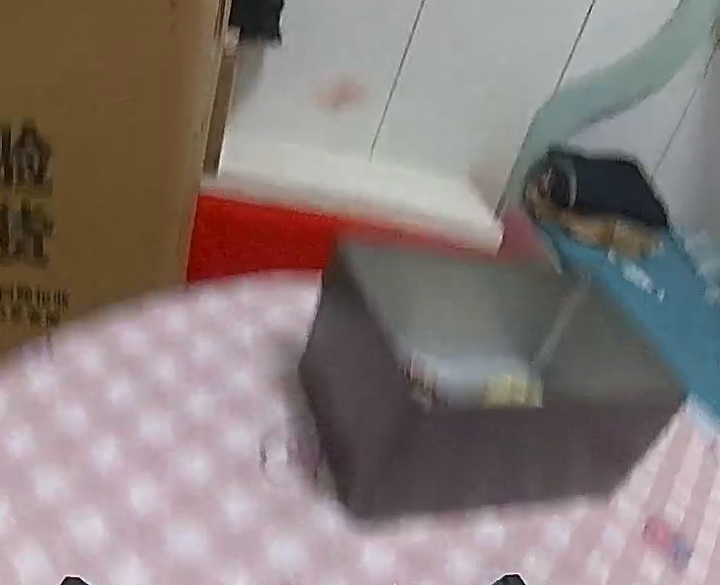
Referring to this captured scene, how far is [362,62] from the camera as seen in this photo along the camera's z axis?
56.31 inches

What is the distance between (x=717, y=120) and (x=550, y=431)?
5.788 ft

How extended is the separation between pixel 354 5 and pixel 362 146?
0.377m

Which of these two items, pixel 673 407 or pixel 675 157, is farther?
pixel 675 157

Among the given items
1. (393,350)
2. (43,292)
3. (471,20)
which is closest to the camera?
(393,350)

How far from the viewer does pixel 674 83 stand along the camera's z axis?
1.476 metres

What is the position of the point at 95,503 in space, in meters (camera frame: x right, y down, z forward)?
(-0.092, 0.071, 0.187)

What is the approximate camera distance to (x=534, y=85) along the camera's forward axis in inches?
58.50

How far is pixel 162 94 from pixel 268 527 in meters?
0.643

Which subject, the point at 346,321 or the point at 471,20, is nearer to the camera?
the point at 346,321

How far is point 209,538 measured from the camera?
0.190 metres

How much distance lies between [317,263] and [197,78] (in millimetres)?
624

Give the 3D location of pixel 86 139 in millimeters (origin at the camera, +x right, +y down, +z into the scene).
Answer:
(-348, -217, 726)

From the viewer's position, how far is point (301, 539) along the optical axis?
0.201 meters

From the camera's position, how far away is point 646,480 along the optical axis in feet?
0.941

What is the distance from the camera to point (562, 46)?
1428 mm

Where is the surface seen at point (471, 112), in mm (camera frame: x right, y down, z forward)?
(292, -477, 1525)

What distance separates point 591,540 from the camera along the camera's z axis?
24.0 cm

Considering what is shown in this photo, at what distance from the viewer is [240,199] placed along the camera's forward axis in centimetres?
122.7

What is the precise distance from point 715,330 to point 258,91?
4.066 ft

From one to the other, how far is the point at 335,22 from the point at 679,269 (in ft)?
3.570

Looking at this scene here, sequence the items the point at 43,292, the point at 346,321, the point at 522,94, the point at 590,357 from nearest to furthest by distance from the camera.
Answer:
the point at 346,321 → the point at 590,357 → the point at 43,292 → the point at 522,94
